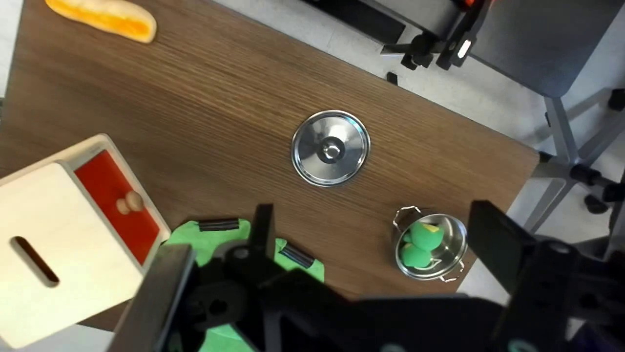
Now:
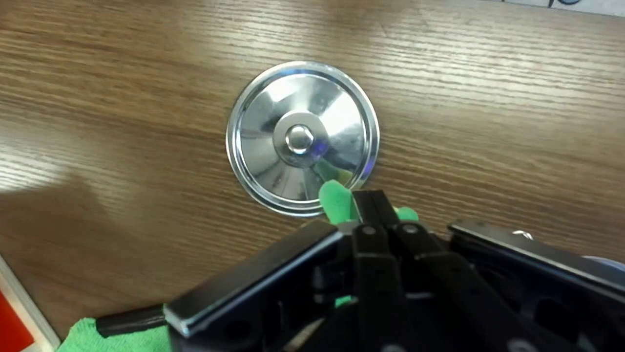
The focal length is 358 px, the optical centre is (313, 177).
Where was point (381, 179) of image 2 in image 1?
[363, 175]
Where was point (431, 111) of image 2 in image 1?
[394, 149]
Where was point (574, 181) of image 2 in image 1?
[441, 190]
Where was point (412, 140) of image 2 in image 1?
[382, 160]
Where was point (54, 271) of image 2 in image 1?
[173, 193]
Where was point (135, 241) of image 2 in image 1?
[227, 184]
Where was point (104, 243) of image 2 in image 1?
[208, 183]
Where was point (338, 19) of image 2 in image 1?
[364, 94]
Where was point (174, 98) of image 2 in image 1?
[267, 113]
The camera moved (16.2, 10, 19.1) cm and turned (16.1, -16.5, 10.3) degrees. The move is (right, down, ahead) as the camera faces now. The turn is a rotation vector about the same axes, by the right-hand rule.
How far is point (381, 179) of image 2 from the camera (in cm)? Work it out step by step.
Same point in image 1: (363, 175)
Lens distortion: small
Without the rotation = (363, 175) rotated by (-16.1, 16.5, -10.3) degrees = (488, 262)
Shift in x = 488 - 381 = 107 px
Pixels from centre = 488 - 313 = 175 px
Depth = (focal length * move right - pixels from centre * move ahead) / shift = (358 * 16.2 - 175 * 19.1) / 107 = (5799.6 - 3342.5) / 107 = 2457.1 / 107 = 23.0 cm
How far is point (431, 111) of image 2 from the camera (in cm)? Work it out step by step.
Same point in image 1: (394, 149)
Lens distortion: small
Without the rotation = (394, 149) rotated by (-16.1, 16.5, -10.3) degrees = (518, 227)
Shift in y = 227 - 111 = 116 px
Pixels from centre = 227 - 177 = 50 px
Depth = (focal length * move down - pixels from centre * move ahead) / shift = (358 * 10 - 50 * 19.1) / 116 = (3580 - 955) / 116 = 2625 / 116 = 22.6 cm
